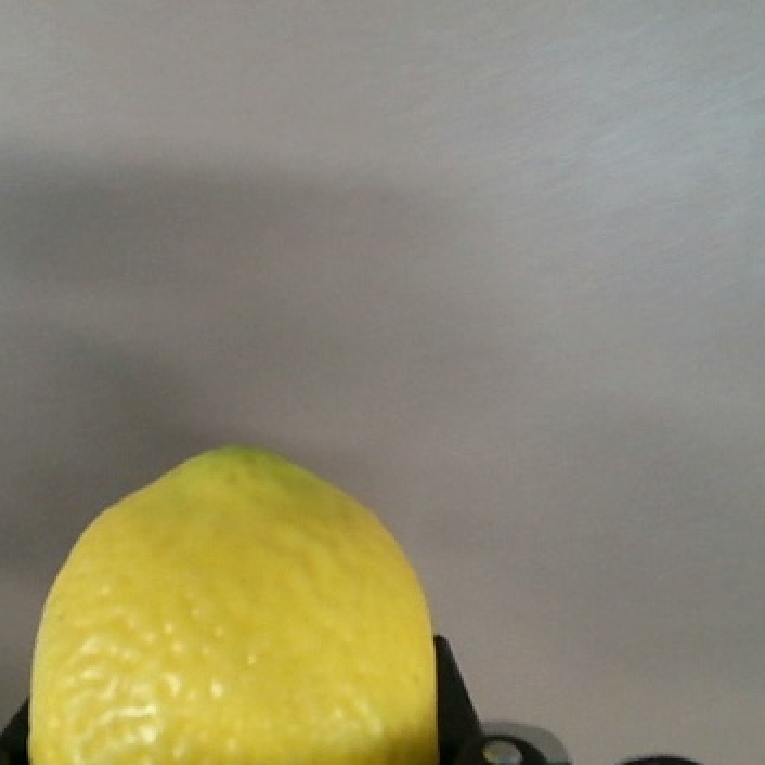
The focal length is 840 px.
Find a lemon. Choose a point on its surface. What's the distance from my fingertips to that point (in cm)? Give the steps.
Where the fingertips would meet: at (257, 668), depth ~ 16.4 cm
Lemon: at (232, 705), depth ~ 10.7 cm
Forward = object depth - fingertip depth = 10.7 - 16.4 = -5.7 cm
Right of the fingertips ~ 0.1 cm
Down from the fingertips ~ -1.6 cm
Straight-line distance = sqrt(forward**2 + right**2 + down**2) = sqrt((-5.7)**2 + 0.1**2 + (-1.6)**2) = 5.9 cm
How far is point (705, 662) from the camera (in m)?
0.268
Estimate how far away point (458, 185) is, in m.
0.244
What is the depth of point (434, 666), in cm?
14.1
